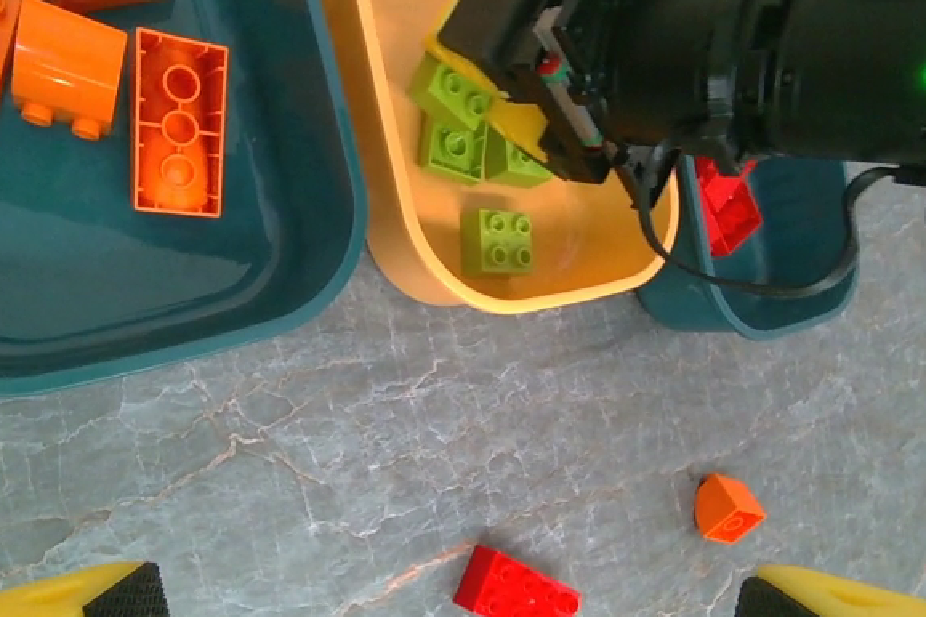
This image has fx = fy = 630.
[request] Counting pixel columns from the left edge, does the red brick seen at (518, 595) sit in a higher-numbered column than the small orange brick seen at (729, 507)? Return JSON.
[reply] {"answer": "no"}
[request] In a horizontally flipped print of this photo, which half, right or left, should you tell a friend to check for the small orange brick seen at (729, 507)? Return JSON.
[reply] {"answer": "left"}
